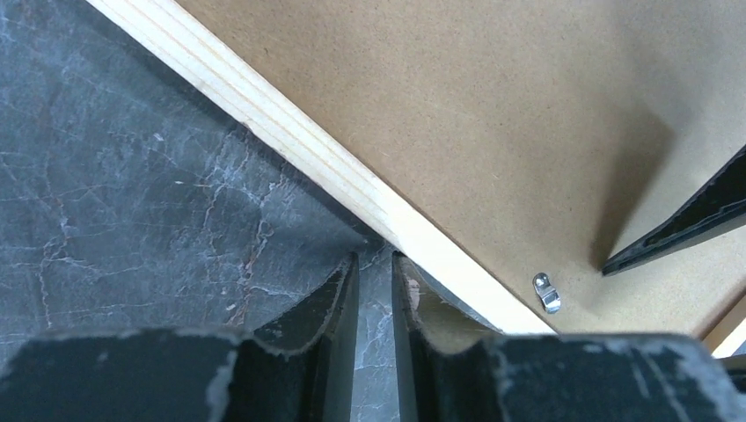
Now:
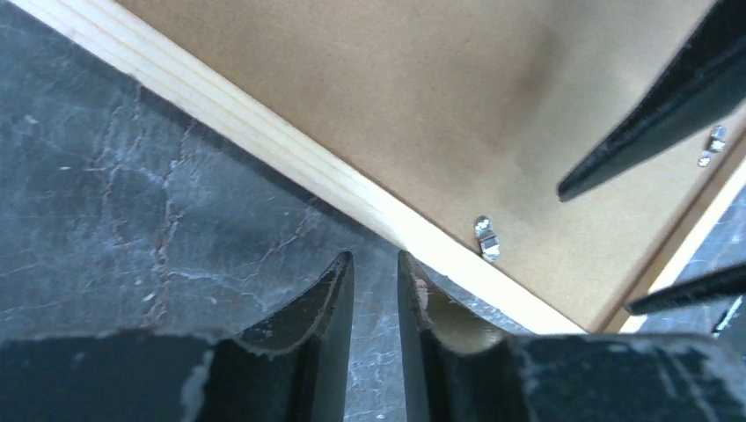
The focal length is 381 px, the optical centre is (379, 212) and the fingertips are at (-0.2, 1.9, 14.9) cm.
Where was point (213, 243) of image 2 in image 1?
[295, 262]
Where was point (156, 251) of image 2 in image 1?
[243, 265]
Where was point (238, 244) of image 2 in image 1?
[318, 266]
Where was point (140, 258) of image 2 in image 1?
[228, 271]
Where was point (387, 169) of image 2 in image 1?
[456, 221]
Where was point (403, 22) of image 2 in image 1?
[491, 86]
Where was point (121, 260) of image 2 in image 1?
[212, 271]
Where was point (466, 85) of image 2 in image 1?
[542, 148]
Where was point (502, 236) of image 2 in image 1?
[559, 293]
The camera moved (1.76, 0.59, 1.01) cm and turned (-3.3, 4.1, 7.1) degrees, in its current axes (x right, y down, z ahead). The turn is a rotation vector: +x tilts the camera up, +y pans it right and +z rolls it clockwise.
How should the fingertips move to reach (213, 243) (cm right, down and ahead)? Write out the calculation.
In image 1: (295, 262)
Lens distortion: small
With the camera's turn undone = (295, 262) rotated by (3.3, -4.1, -7.1) degrees = (272, 252)
Parallax in x = 272 - 213 = 59 px
Pixels from centre = 272 - 379 = -107 px
Depth = (focal length × move right - pixels from centre × move ahead) / parallax = (381 × 1.76 - (-107) × 1.01) / 59 = (670.56 - (-108.07)) / 59 = 778.63 / 59 = 13.2 cm
Right of the camera = (x - centre x) × depth / focal length = (213 - 379) × 13.2 / 381 = -5.8 cm
Down from the camera = (y - centre y) × depth / focal length = (243 - 212) × 13.2 / 381 = 1.1 cm
From the fingertips = (right, down, depth) - fingertips = (-5.8, 1.1, 13.2) - (-0.2, 1.9, 14.9) = (-5.6, -0.8, -1.7) cm
Between the fingers? no
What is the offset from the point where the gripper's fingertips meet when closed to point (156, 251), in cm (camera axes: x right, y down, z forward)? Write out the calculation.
In image 1: (243, 265)
Lens distortion: small
With the camera's turn undone = (243, 265) rotated by (3.3, -4.1, -7.1) degrees = (219, 262)
Parallax in x = 219 - 156 = 63 px
Pixels from centre = 219 - 379 = -160 px
Depth = (focal length × move right - pixels from centre × move ahead) / parallax = (381 × 1.76 - (-160) × 1.01) / 63 = (670.56 - (-161.6)) / 63 = 832.16 / 63 = 13.2 cm
Right of the camera = (x - centre x) × depth / focal length = (156 - 379) × 13.2 / 381 = -7.7 cm
Down from the camera = (y - centre y) × depth / focal length = (251 - 212) × 13.2 / 381 = 1.4 cm
From the fingertips = (right, down, depth) - fingertips = (-7.7, 1.4, 13.2) - (-0.2, 1.9, 14.9) = (-7.5, -0.5, -1.7) cm
Between the fingers? no
